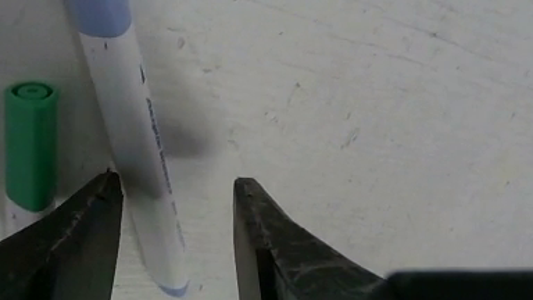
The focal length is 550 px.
> To pick up the green cap at (31, 102), how wide is it across?
1.2cm
> How long does the green cap at (31, 102) measure from end to end?
3.2cm
> Give me the depth of the green cap at (31, 102).
12.2cm
